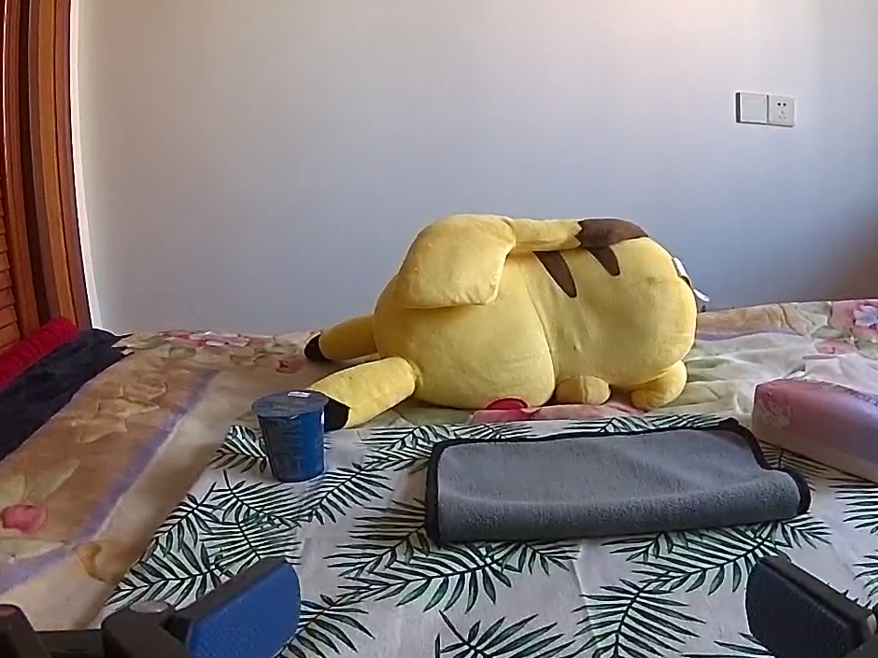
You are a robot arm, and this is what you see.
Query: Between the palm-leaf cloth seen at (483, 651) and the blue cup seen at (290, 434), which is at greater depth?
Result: The blue cup is more distant.
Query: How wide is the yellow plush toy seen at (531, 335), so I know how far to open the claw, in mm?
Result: Probably around 211 mm.
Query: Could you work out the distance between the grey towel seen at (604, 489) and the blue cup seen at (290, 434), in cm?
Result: I'd say 26.0 cm.
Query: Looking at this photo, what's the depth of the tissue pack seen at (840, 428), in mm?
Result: 573 mm or so.
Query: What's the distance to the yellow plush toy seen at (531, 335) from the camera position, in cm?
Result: About 76.6 cm from the camera.
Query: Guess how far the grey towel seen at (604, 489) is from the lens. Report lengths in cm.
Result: Around 53.7 cm.
